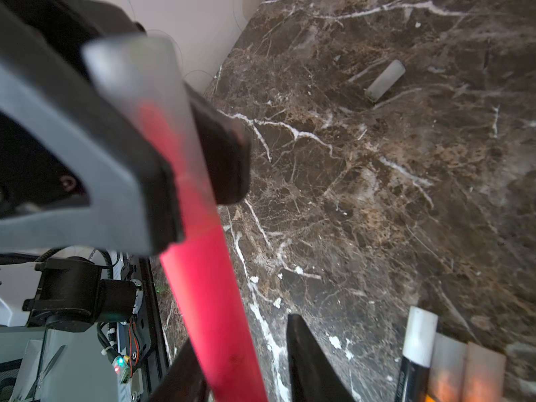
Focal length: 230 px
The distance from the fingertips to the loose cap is 24.6cm.
